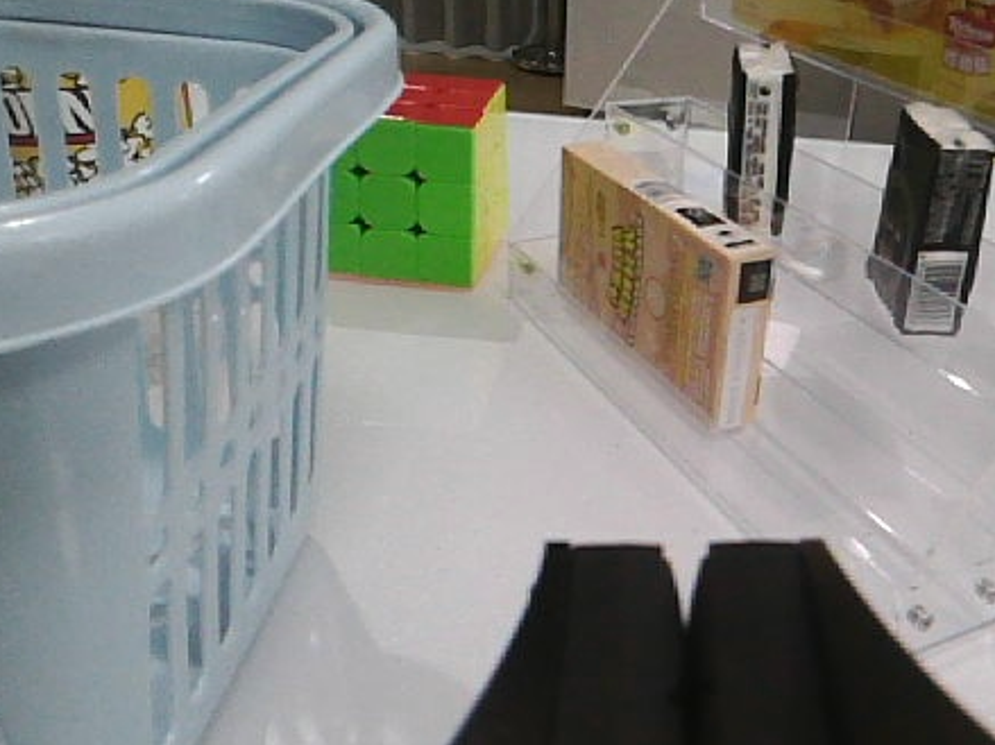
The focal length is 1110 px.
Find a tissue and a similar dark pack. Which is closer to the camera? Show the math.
Tissue: pixel (934, 220), depth ≈ 39.7 cm
Similar dark pack: pixel (762, 125), depth ≈ 47.6 cm
Comparison: 39.7 < 47.6
Answer: tissue
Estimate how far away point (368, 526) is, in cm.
41.5
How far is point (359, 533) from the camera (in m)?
0.410
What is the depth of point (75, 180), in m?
0.378
